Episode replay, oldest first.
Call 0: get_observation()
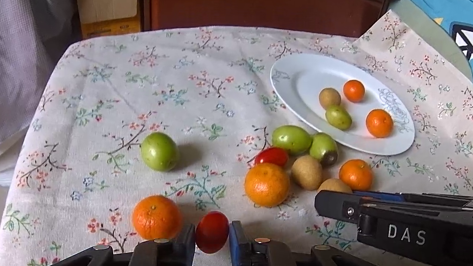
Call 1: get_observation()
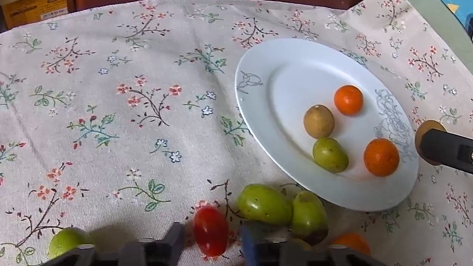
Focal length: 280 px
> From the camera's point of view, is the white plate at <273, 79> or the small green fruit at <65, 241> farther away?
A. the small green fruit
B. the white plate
B
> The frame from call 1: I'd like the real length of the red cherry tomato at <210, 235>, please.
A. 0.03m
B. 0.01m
A
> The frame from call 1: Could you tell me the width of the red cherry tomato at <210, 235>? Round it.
0.02m
